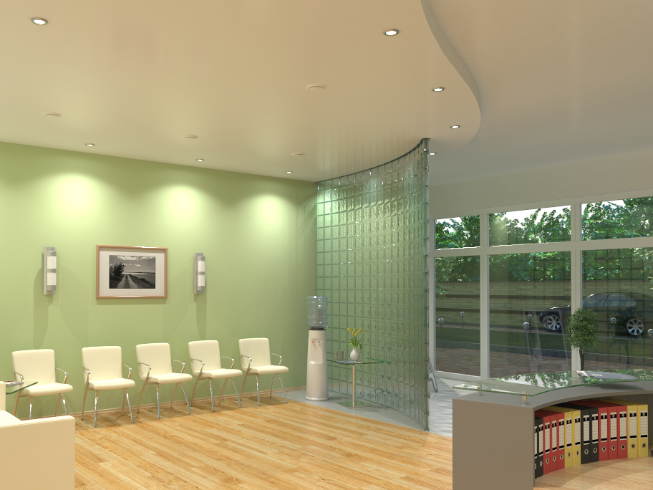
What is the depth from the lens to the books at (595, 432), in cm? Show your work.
Opposite edges: (587, 401), (606, 460)
Real span parallel to the image plane ≈ 34.2 cm
Apparent span = √((606 − 587)² + (460 − 401)²) = 62 px
Focal length ≈ 630 px
Distance from the camera = focal length × real span ÷ apparent span = 630 × 34.2 ÷ 62 = 347.5 cm
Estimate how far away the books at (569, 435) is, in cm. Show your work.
Opposite edges: (557, 406), (578, 465)
Real span parallel to the image plane ≈ 33.4 cm
Apparent span = √((578 − 557)² + (465 − 406)²) = 63 px
Distance from the camera = focal length × real span ÷ apparent span = 630 × 33.4 ÷ 63 = 334.0 cm
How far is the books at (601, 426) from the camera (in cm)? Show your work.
Opposite edges: (594, 399), (616, 458)
Real span parallel to the image plane ≈ 35.1 cm
Apparent span = √((616 − 594)² + (458 − 399)²) = 63 px
Distance from the camera = focal length × real span ÷ apparent span = 630 × 35.1 ÷ 63 = 351.0 cm
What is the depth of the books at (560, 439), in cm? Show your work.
Opposite edges: (554, 406), (569, 466)
Real span parallel to the image plane ≈ 33.0 cm
Apparent span = √((569 − 554)² + (466 − 406)²) = 62 px
Distance from the camera = focal length × real span ÷ apparent span = 630 × 33.0 ÷ 62 = 335.3 cm
